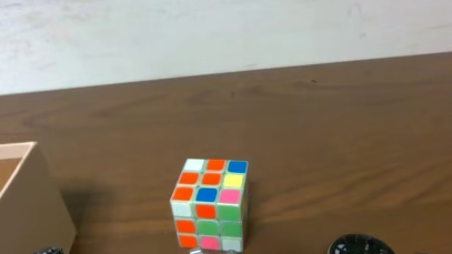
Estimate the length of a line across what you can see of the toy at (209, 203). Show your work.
Actual size ~ 5.8 cm
Edges: (170, 201), (245, 206)
Size in the image = sqrt((245 - 170)**2 + (206 - 201)**2) = 75 px
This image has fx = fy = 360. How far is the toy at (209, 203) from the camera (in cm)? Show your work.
Distance from the camera = focal length * actual size / size in the image = 360 * 5.8 / 75 = 27.8 cm
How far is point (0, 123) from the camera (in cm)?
51.2
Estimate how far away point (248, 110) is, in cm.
50.0
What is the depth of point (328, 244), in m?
0.30
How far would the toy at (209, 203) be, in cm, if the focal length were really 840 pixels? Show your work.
Distance from the camera = focal length * actual size / size in the image = 840 * 5.8 / 75 = 65.0 cm
